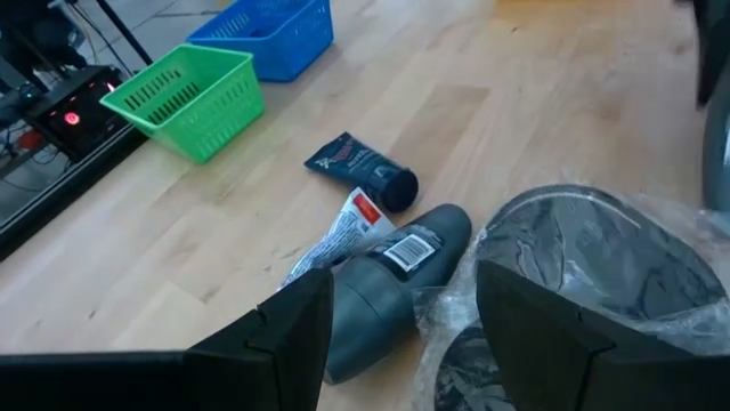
**Which side of the fingers is the bagged dark discs on, and how far over?**
Just about 3.4 in right.

**Looking at this frame, how far are the fingertips from the dark tube?**
The gap is 5.6 in.

**sideways move needed to align with the pale sachet?**
Estimate: 1.0 in left.

**How far should the end effector advance along its axis to be level with the pale sachet?**
The pale sachet is 3.9 in ahead.

**What's the camera's distance to the bagged dark discs?**
6.2 in from the camera.

